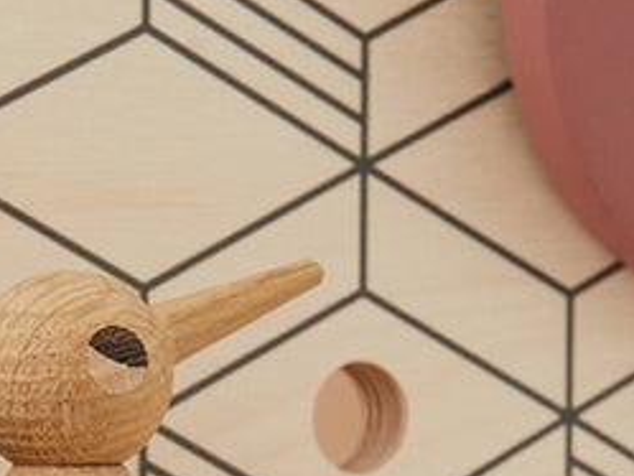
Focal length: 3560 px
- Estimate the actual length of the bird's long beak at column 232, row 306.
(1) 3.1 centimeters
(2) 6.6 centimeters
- 1
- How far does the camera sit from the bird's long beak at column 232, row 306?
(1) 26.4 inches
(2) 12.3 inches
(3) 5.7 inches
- 1
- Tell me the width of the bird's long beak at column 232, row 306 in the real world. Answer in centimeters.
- 0.8 centimeters
